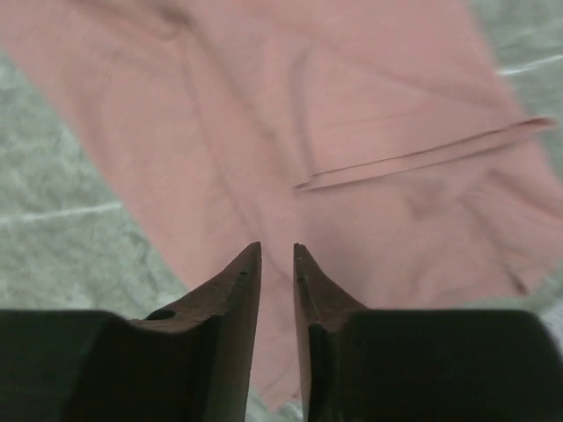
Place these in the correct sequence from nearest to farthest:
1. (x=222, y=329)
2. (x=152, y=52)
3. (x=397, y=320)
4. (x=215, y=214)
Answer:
1. (x=397, y=320)
2. (x=222, y=329)
3. (x=152, y=52)
4. (x=215, y=214)

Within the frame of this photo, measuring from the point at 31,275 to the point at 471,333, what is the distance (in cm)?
25.7

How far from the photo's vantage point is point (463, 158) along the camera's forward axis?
0.739 feet

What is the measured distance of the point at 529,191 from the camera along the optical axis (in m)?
0.236

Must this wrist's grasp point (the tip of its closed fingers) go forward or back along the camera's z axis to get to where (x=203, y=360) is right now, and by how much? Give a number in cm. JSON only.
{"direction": "back", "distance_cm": 9.7}

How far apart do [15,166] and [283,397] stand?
0.773 feet

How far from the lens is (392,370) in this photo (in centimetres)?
3.0

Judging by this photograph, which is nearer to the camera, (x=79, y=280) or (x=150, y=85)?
(x=150, y=85)

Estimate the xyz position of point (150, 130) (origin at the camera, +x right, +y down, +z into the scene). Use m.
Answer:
(-0.080, -0.046, 0.200)

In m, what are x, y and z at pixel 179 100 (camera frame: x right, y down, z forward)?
(-0.062, -0.062, 0.198)

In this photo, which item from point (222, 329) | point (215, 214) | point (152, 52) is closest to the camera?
point (222, 329)

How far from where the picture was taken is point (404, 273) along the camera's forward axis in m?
0.243

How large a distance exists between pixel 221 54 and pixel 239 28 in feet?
0.058

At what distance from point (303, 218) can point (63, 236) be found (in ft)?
0.487

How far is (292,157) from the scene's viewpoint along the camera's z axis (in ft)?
0.699

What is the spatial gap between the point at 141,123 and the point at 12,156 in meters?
0.076

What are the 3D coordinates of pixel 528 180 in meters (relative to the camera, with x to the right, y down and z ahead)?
(0.164, -0.020, 0.234)

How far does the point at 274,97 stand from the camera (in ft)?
0.665

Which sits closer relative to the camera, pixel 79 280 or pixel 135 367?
pixel 135 367

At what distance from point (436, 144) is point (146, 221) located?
190mm

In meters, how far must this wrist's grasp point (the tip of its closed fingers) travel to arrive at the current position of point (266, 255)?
0.080

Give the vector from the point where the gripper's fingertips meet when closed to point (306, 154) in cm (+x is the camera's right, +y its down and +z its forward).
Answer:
(1.7, -5.2, 6.4)

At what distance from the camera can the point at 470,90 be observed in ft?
0.702

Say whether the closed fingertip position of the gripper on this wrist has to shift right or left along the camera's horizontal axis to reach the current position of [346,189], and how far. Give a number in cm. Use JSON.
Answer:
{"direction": "right", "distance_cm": 4.2}

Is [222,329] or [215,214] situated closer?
[222,329]

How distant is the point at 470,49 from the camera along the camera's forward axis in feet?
0.681

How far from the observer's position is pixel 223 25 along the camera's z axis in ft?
0.623
